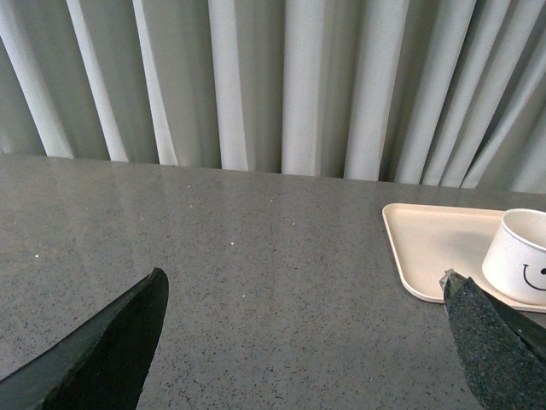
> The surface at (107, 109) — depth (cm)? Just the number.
66.9
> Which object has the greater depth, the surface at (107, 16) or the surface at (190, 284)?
surface at (107, 16)
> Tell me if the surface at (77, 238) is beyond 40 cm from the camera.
Yes
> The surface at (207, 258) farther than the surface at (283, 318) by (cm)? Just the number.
8.8
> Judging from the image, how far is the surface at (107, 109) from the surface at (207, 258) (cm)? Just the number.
40.4
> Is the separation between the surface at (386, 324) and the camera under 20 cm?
No
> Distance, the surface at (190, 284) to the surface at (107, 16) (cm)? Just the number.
49.6
